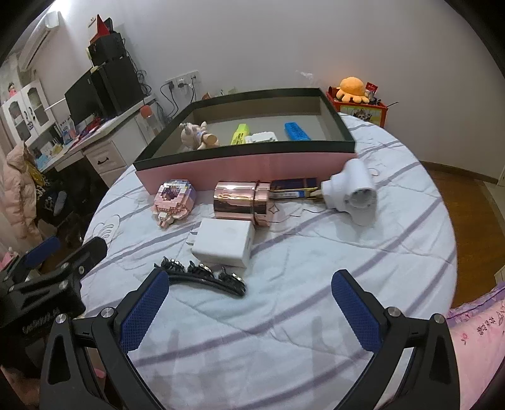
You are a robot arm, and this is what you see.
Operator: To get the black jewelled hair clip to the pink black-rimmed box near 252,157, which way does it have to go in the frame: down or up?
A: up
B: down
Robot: A: up
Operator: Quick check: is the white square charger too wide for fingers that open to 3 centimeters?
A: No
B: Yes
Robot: B: Yes
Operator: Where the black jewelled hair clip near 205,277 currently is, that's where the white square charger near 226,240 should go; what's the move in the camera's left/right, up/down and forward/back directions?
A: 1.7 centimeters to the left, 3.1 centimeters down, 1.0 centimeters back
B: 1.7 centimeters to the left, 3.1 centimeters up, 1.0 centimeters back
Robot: A: 1.7 centimeters to the left, 3.1 centimeters down, 1.0 centimeters back
